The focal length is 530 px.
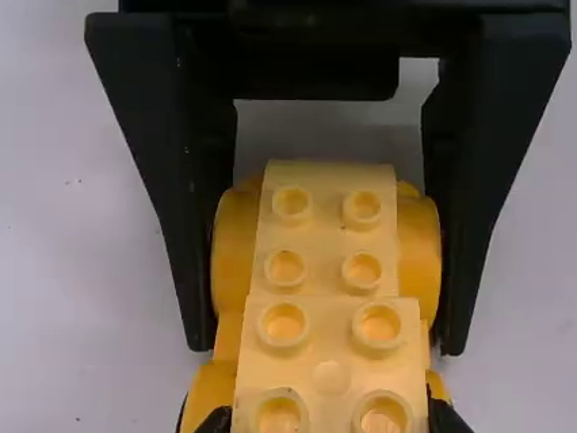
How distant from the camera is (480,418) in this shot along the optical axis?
5.27 inches

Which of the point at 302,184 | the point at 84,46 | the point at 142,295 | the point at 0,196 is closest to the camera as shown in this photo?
the point at 302,184

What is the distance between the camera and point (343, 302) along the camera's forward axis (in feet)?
0.311

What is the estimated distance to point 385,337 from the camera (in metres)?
0.091

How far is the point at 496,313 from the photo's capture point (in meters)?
0.149

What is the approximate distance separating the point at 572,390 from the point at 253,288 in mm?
94

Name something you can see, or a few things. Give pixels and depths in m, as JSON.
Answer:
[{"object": "rounded yellow fenders", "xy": [421, 256], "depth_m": 0.122}]

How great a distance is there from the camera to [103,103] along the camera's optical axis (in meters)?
0.197

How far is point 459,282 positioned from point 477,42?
54 millimetres

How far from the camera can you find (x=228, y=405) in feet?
0.351

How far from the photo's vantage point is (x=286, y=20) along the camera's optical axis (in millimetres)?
104

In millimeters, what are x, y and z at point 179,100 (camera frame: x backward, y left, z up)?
(-114, 23, 24)

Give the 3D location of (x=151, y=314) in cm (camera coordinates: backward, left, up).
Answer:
(-15.3, 3.9, -2.8)

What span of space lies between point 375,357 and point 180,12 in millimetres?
80

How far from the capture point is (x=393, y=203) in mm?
120

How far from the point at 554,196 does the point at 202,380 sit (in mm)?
128

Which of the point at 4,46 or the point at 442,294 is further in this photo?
the point at 4,46

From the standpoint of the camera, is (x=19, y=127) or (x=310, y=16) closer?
(x=310, y=16)
